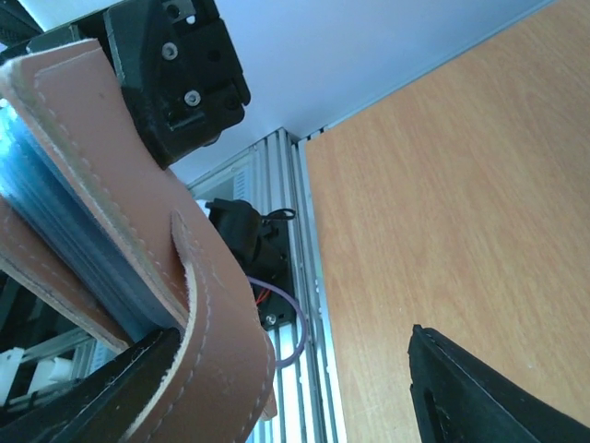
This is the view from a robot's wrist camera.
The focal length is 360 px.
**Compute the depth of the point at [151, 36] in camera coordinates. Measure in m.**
0.14 metres

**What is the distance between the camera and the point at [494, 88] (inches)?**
20 inches

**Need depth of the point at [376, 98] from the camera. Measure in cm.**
68 centimetres

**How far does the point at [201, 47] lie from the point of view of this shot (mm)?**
171 millimetres

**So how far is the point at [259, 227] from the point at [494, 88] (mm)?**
382 millimetres

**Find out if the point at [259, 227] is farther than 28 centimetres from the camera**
yes

